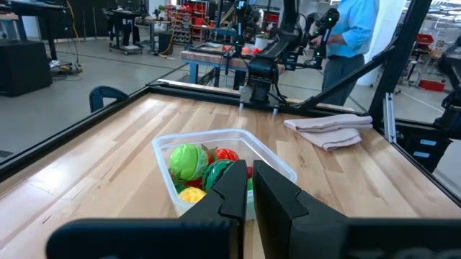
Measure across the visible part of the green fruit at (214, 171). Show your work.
True size: about 4.6 cm
Opposite edges: (203, 184), (226, 159)
Size in pixels = sqrt((226 - 203)^2 + (184 - 159)^2) = 34 px
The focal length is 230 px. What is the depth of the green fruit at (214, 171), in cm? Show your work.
Depth = focal length * true size / size in pixels = 230 * 4.6 / 34 = 31.1 cm
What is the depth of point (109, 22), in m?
4.763
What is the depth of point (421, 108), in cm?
350.8
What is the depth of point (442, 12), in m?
4.000
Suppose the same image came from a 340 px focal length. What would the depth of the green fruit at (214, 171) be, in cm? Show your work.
Depth = focal length * true size / size in pixels = 340 * 4.6 / 34 = 46.0 cm
